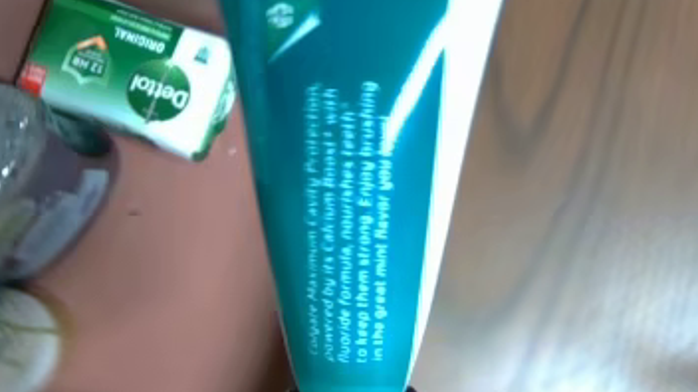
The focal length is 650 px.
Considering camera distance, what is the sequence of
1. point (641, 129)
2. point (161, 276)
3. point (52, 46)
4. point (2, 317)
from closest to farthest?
point (2, 317), point (52, 46), point (161, 276), point (641, 129)

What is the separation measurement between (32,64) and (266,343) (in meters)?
0.16

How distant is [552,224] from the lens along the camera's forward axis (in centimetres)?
32.2

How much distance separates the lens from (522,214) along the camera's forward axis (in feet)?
1.05

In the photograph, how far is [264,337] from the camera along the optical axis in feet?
1.00

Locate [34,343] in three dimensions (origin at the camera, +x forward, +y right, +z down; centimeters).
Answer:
(24.3, -12.0, 5.7)

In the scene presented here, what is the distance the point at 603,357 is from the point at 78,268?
0.843ft

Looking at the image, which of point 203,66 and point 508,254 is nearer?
point 203,66

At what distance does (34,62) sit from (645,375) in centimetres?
32.2

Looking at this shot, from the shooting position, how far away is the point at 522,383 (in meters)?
0.31

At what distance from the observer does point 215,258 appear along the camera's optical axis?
1.005ft

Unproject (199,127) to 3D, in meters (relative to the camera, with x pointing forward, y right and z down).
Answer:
(0.286, -0.067, -0.030)

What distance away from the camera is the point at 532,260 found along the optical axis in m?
0.32

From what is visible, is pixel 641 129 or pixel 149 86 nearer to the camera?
pixel 149 86

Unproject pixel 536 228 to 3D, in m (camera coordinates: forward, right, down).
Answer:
(0.321, 0.093, 0.016)

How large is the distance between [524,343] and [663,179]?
0.11m

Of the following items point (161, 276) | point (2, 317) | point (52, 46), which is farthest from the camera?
point (161, 276)

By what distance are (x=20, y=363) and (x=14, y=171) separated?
0.243ft

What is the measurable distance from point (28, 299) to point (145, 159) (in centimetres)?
8.3

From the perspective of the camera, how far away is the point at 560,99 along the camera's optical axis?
32.8 cm

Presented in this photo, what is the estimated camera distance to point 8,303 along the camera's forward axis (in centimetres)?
24.3

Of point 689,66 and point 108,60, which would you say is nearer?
point 108,60

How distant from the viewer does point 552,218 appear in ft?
1.06
